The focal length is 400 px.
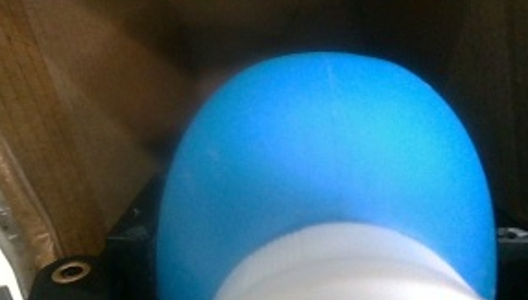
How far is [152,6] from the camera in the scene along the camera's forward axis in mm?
166

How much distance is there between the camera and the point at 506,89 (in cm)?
8.6

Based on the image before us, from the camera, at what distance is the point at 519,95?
82mm

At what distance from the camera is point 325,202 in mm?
68

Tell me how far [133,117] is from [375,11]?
0.115 m

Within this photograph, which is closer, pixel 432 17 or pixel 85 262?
pixel 85 262

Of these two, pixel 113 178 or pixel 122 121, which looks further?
pixel 122 121

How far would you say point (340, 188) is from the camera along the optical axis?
2.69 inches

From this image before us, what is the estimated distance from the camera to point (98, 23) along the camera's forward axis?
11.0 cm

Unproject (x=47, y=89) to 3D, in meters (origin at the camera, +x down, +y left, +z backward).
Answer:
(-0.012, 0.043, -0.079)

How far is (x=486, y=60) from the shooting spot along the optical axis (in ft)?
0.301

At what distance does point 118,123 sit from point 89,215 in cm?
3.9

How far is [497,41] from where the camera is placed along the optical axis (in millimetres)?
86

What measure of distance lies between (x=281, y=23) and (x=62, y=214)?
0.165 meters

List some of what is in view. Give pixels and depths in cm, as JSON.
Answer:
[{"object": "box", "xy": [10, 111], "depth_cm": 6.7}]

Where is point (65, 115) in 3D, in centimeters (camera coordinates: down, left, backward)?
(-0.7, 4.2, -8.4)

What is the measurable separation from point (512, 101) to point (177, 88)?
127 mm

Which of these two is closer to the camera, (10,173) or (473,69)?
(10,173)
